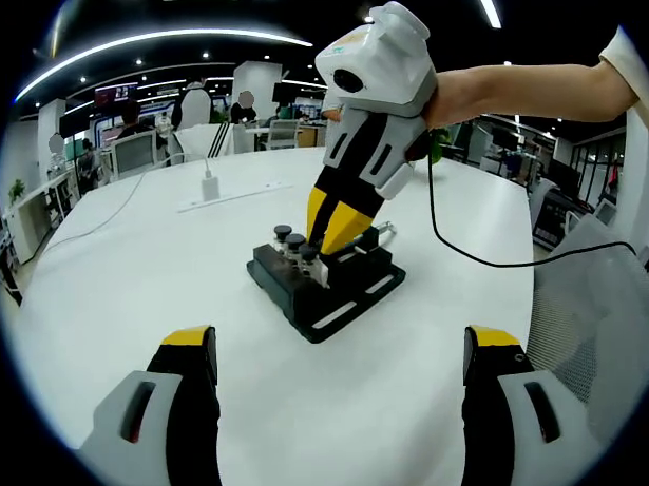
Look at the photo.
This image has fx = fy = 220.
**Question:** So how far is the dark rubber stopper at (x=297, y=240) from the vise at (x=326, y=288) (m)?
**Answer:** 0.053 metres

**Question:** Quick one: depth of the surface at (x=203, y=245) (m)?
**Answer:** 0.302 metres

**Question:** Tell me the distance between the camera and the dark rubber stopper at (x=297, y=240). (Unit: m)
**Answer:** 0.208 metres

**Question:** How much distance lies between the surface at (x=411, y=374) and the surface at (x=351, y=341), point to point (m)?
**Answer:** 0.062 metres

